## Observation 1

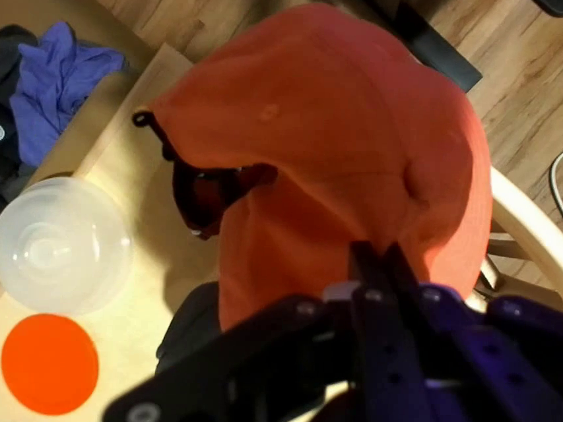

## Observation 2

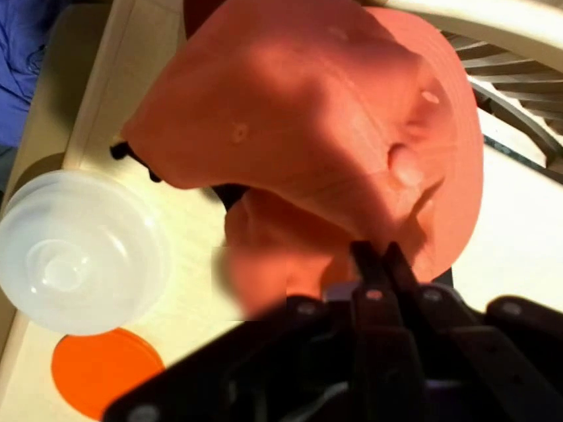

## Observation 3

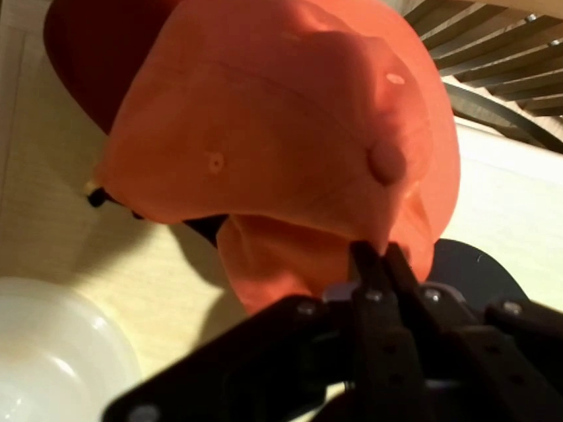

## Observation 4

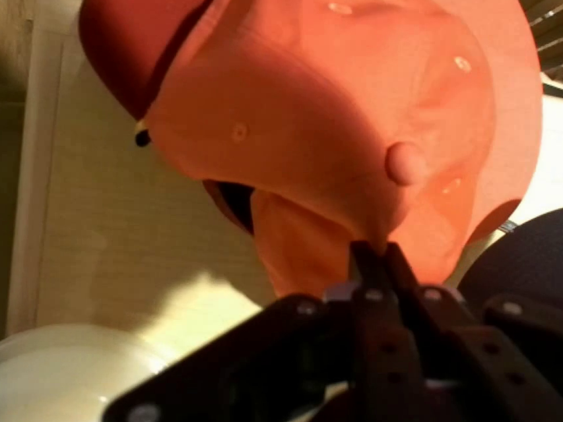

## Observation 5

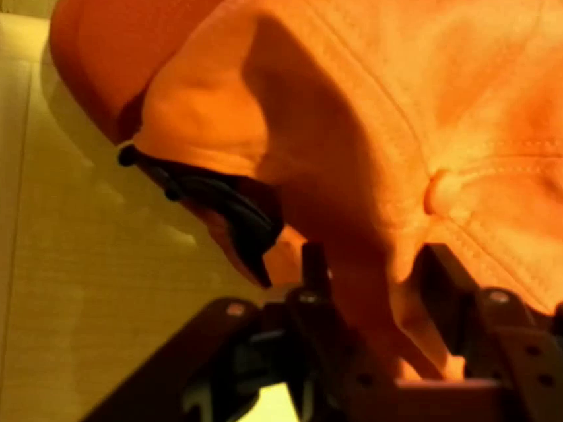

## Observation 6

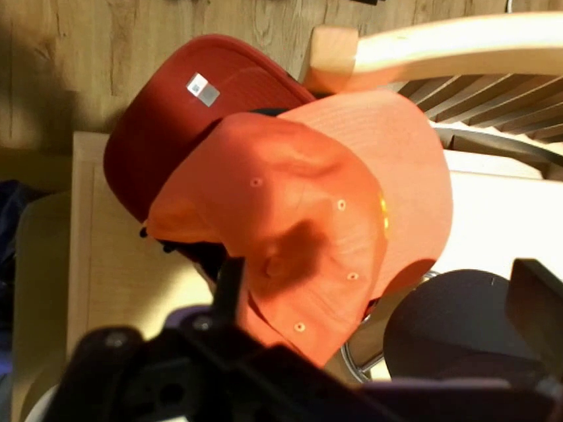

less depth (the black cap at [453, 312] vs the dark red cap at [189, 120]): the black cap
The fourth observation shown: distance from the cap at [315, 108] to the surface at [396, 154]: 3.0 cm
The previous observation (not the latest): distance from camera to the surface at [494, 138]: 15.5 cm
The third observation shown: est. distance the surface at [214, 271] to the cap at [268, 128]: 26.9 cm
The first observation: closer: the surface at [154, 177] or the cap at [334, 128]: the cap at [334, 128]
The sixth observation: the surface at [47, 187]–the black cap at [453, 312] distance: 65.0 cm
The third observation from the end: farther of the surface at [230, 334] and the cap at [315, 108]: the cap at [315, 108]
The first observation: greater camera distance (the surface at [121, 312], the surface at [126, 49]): the surface at [126, 49]
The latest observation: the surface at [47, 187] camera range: 76.4 cm
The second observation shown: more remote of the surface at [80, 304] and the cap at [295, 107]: the surface at [80, 304]
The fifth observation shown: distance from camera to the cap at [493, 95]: 14.9 cm
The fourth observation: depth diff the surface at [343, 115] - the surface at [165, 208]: -17.9 cm
